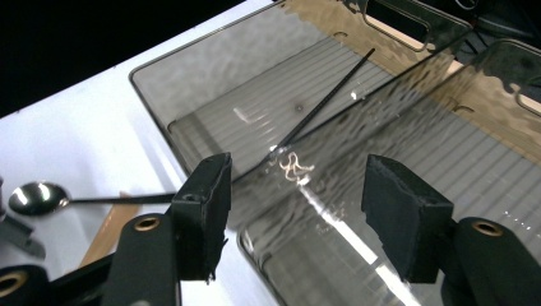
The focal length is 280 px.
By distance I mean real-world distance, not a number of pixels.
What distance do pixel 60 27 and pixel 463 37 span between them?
19.14 inches

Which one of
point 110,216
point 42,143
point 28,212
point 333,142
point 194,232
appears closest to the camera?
point 194,232

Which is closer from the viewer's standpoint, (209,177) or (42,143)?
(209,177)

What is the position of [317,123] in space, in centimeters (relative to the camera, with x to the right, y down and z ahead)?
(4.8, -3.1, 28.5)

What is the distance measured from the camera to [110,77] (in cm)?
37.2

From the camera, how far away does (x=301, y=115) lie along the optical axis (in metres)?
0.29

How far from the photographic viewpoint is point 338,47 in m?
0.35

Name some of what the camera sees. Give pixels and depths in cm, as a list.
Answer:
- chopstick [333,91]: 30.6 cm
- metal spoon [36,196]: 26.4 cm

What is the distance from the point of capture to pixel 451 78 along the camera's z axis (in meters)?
0.20

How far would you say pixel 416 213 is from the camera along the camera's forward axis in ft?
0.23

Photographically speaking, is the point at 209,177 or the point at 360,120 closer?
the point at 209,177

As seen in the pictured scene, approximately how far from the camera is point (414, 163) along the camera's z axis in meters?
0.25

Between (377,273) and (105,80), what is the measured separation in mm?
389

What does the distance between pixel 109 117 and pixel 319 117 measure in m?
0.25

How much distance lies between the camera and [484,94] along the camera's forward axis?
0.827ft

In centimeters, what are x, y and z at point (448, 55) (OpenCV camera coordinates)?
(15.4, -8.4, 23.7)

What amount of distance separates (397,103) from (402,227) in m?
0.20

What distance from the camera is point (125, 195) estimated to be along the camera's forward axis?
0.874 feet
